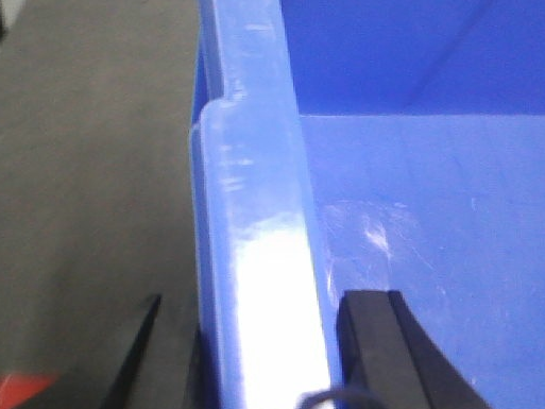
the surface at (48, 306) distance from viewpoint = 48.1 centimeters.
the surface at (154, 262) distance from viewpoint = 52.8 centimeters.
the surface at (210, 289) distance from viewpoint = 9.2 centimeters.
the surface at (318, 392) distance from viewpoint = 8.4 centimeters.
the surface at (326, 26) distance from viewpoint = 25.3 centimeters.
the surface at (538, 306) distance from viewpoint = 30.3 centimeters.
